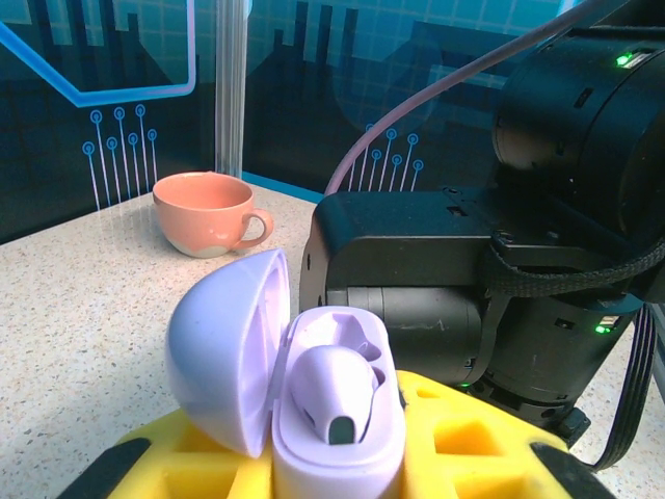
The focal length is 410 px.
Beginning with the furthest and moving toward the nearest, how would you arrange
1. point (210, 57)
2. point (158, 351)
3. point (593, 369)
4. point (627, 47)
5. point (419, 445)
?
point (210, 57)
point (158, 351)
point (593, 369)
point (627, 47)
point (419, 445)

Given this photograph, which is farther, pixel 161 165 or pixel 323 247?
pixel 161 165

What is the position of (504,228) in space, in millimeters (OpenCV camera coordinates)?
(56, -7, 131)

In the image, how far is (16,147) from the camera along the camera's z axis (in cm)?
45.6

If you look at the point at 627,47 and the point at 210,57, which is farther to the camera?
the point at 210,57

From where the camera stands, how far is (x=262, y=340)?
66 mm

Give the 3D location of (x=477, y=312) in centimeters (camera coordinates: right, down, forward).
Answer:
(4.7, 2.1, 13.2)

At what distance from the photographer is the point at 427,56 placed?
598 mm

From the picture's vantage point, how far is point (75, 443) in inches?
10.74

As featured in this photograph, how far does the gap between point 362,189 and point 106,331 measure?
0.478m

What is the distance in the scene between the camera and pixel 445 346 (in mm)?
129

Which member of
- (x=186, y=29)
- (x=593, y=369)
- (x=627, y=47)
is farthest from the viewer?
(x=186, y=29)

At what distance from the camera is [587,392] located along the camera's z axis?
381mm

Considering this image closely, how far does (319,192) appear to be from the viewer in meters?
0.763

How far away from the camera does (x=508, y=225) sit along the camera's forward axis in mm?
134

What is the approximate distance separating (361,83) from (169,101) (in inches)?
12.09

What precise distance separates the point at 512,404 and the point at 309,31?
2.140ft

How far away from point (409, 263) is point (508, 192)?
0.070m

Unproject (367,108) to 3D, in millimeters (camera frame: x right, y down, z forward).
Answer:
(57, -230, 664)

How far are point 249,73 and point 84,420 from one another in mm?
620

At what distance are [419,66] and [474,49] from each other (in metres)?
0.080

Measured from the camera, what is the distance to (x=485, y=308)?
132 millimetres

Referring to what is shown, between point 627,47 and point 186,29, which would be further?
point 186,29
